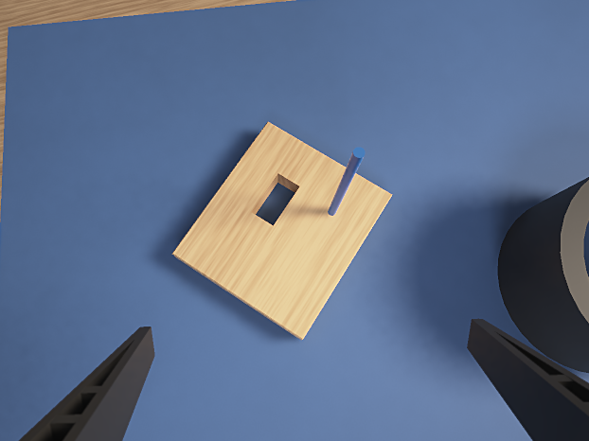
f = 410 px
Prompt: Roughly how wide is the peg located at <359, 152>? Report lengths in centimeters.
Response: 0.4

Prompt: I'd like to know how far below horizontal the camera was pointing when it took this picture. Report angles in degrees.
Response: 72

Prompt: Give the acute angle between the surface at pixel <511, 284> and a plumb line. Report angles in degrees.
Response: 0

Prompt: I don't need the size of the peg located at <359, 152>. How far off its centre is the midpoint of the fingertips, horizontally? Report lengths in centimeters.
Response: 6.8

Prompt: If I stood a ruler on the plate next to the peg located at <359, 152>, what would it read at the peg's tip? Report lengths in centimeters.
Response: 6.7

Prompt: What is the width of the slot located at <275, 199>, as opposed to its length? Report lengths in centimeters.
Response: 1.4

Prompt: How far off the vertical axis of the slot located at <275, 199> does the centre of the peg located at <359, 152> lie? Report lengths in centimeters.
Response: 3.0

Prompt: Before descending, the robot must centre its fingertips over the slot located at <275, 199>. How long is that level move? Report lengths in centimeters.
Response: 7.2

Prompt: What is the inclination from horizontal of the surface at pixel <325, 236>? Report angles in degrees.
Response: 0

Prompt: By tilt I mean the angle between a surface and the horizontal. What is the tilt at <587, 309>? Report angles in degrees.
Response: 0

